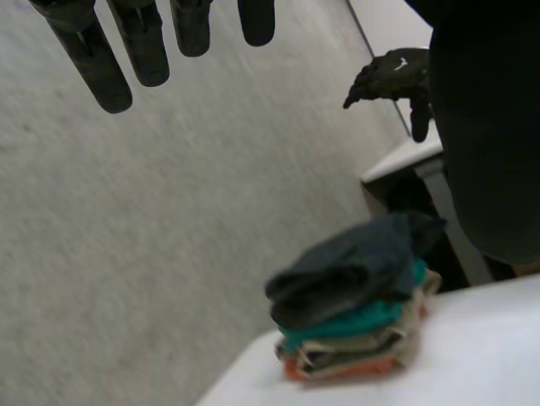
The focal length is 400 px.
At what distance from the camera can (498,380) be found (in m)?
0.452

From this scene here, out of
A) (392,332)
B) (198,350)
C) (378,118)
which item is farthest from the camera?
(378,118)

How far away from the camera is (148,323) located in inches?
29.23

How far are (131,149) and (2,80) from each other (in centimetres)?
25.6

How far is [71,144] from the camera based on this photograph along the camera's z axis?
29.31 inches

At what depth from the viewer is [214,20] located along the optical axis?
1277 millimetres

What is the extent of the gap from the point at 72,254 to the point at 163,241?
0.633ft

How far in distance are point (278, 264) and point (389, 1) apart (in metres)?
1.832

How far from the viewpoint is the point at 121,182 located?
0.803 m

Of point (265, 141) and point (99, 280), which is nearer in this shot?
point (99, 280)

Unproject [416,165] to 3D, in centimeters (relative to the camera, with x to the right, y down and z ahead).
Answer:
(59.9, -15.4, 162.4)

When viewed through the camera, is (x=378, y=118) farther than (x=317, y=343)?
Yes

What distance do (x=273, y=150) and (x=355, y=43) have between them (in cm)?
147.6

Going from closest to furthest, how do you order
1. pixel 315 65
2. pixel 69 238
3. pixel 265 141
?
pixel 69 238
pixel 265 141
pixel 315 65

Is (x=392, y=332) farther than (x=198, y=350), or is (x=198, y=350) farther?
(x=198, y=350)

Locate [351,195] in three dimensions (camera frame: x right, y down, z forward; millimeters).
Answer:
(334, -29, 1631)

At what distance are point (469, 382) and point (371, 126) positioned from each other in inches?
71.03

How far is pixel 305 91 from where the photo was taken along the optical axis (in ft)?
5.329

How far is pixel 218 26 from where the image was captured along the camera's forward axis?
128.7 centimetres

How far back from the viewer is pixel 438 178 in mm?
1553

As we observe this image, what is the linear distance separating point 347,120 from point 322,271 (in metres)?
1.439

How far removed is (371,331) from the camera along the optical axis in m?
0.546

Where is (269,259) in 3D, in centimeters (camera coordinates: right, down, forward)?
(-0.1, 15.4, 108.2)
